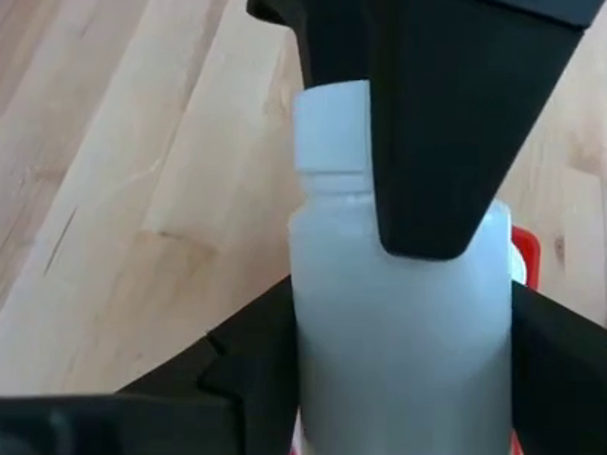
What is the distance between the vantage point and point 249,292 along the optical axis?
270mm

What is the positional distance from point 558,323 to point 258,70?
283mm

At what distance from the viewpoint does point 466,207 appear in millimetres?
65

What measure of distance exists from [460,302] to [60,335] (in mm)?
227

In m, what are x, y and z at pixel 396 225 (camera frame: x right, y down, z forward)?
(0.013, 0.000, 0.065)

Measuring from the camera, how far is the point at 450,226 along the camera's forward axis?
0.217 ft

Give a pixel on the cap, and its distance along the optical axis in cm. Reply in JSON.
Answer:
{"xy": [332, 130], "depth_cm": 7.5}

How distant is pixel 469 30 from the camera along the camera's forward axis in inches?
2.29

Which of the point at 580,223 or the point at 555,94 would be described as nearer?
the point at 580,223

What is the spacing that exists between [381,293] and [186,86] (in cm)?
26.6

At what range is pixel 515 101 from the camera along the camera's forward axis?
6.1cm

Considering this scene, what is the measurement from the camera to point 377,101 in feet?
0.208

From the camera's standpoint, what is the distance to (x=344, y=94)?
73 mm

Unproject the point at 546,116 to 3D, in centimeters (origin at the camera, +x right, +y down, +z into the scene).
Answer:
(18.7, -8.5, 35.1)

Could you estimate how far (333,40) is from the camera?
109 millimetres

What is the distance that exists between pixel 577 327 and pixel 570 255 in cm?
27.5

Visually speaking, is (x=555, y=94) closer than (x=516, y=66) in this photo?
No

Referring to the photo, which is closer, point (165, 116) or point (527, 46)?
point (527, 46)
